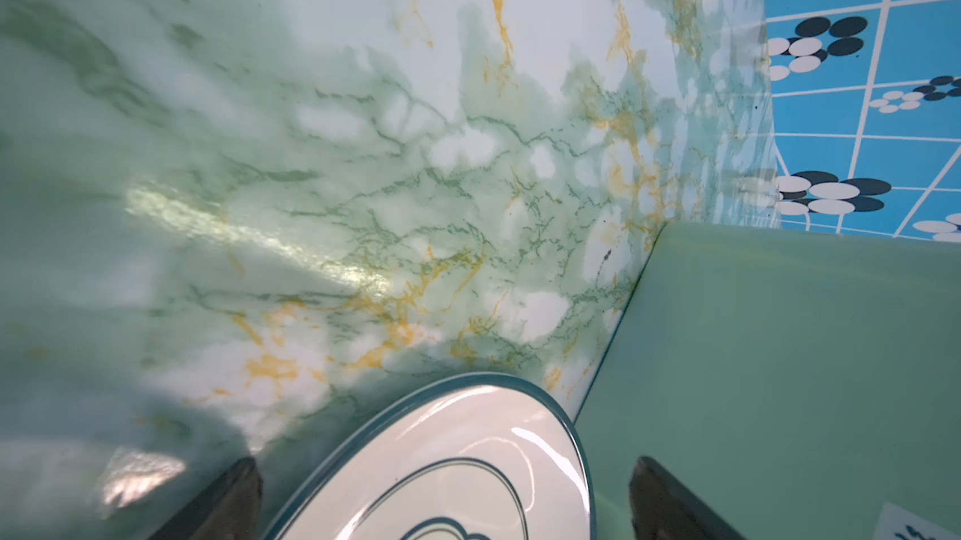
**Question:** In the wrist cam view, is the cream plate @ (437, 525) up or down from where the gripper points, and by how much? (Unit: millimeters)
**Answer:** down: 53 mm

